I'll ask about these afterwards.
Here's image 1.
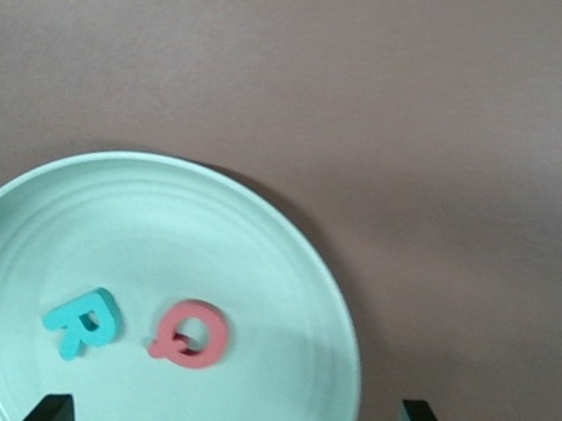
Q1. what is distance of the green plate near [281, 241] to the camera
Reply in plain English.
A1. From where the picture was taken, the green plate near [281, 241] is about 238 mm away.

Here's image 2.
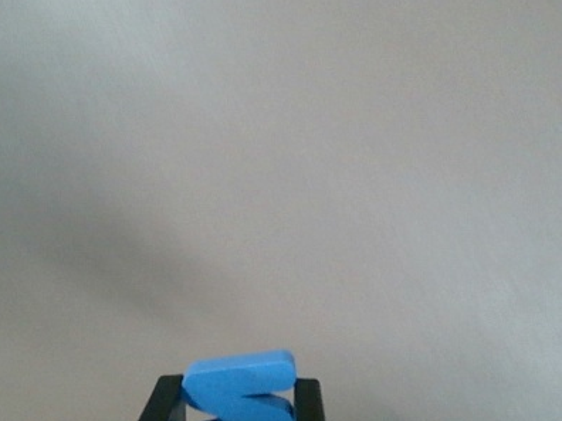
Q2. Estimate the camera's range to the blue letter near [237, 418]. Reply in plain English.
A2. Seen from the camera, the blue letter near [237, 418] lies at a depth of 151 mm.

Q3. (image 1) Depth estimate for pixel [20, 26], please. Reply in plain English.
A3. Pixel [20, 26] has a depth from the camera of 248 mm.

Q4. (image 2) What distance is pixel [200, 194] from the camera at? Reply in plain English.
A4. The estimated depth of pixel [200, 194] from the camera is 265 mm.

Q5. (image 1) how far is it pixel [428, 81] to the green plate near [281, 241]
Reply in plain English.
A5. The 3D distance between pixel [428, 81] and the green plate near [281, 241] comes to 94 mm.

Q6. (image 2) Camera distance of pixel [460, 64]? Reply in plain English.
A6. From the look of it, pixel [460, 64] is 264 mm from the camera.

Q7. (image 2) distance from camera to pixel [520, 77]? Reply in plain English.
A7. The distance from the camera to pixel [520, 77] is 265 mm.

